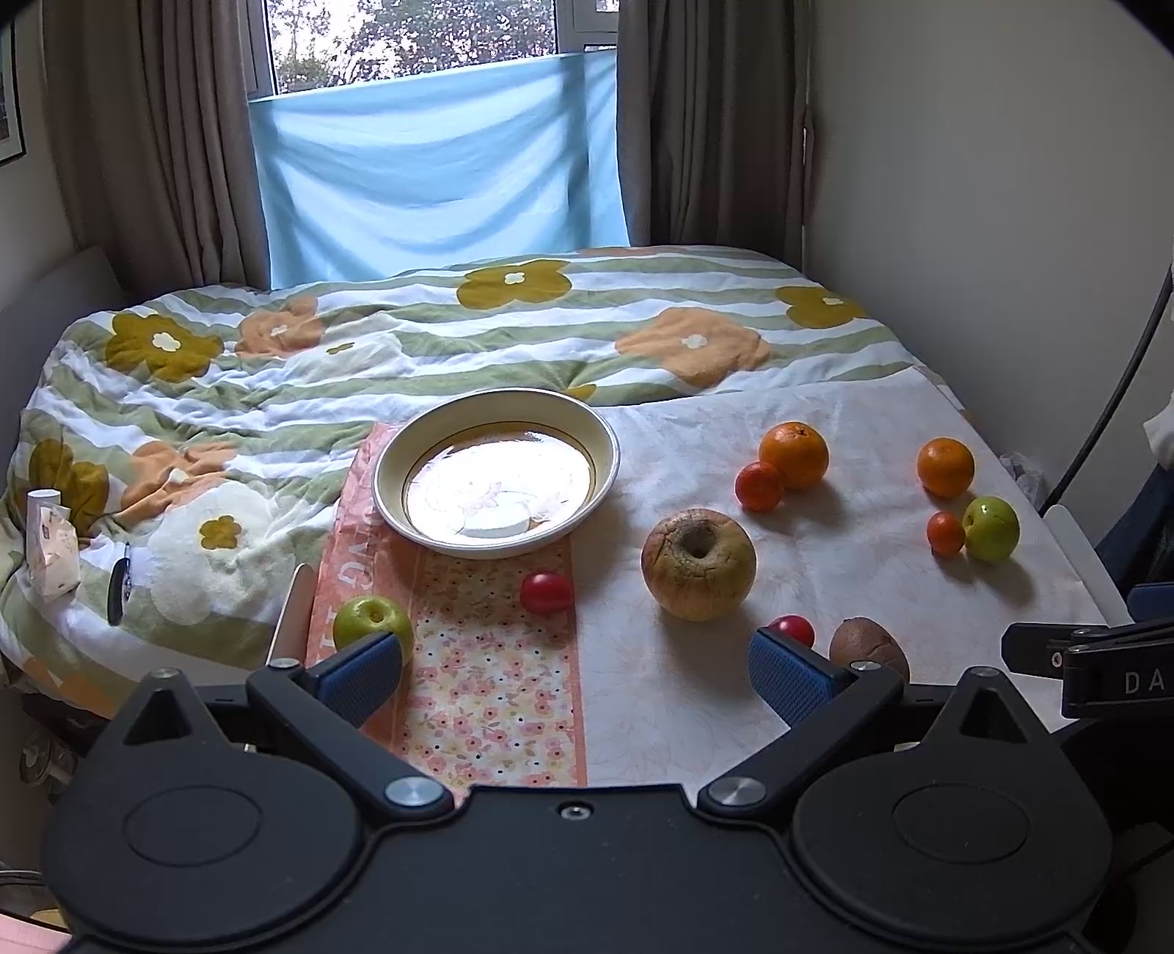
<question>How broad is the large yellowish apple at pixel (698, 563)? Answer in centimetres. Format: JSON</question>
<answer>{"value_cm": 7.1}</answer>
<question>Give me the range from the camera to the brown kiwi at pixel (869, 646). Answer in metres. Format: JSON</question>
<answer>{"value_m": 0.294}</answer>
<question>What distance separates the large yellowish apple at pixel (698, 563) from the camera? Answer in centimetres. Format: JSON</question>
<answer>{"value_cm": 32.3}</answer>
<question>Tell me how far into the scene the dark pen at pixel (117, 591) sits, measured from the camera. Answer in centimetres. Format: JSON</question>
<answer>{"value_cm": 60.5}</answer>
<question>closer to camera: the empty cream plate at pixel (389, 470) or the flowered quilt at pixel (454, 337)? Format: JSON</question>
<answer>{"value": "empty cream plate"}</answer>
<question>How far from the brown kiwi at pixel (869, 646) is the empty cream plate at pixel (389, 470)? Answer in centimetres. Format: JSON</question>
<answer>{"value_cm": 38.7}</answer>
